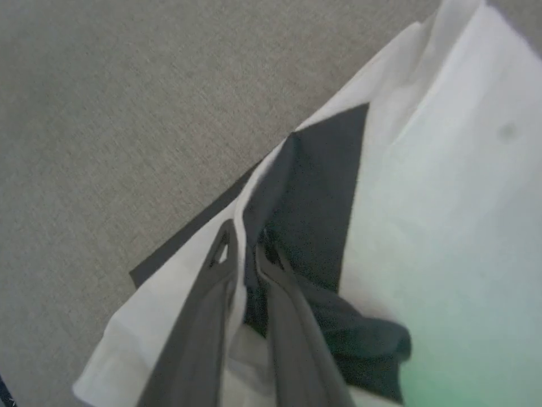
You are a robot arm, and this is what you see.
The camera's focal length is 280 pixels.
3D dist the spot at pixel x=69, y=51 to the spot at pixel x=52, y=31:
26 mm
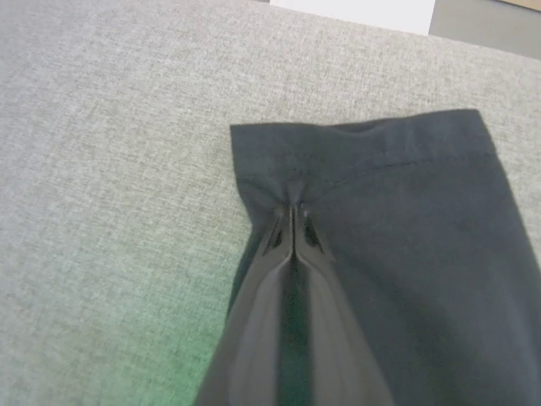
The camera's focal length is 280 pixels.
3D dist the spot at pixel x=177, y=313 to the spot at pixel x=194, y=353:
16 mm
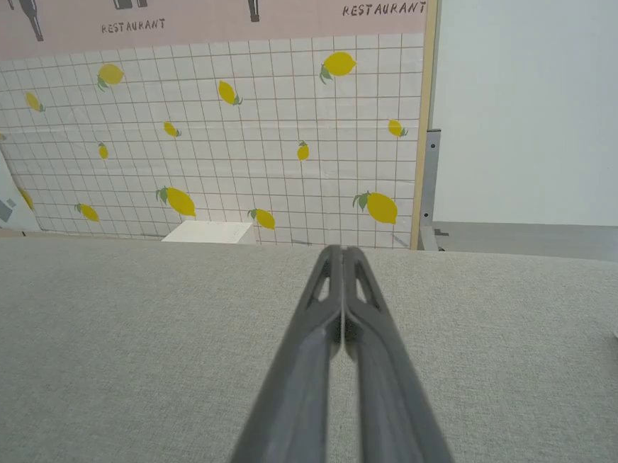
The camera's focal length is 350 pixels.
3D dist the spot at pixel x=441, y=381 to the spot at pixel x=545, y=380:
77 mm
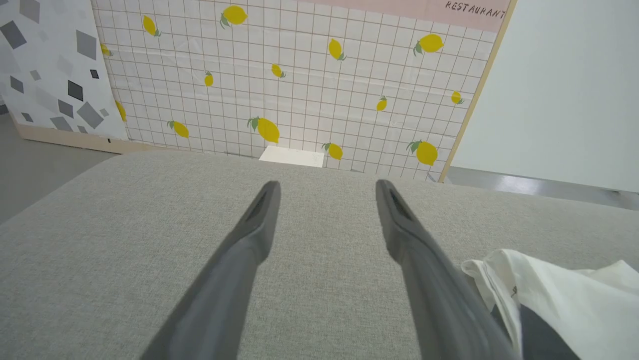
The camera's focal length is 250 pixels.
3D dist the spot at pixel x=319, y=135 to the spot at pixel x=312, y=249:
693 mm
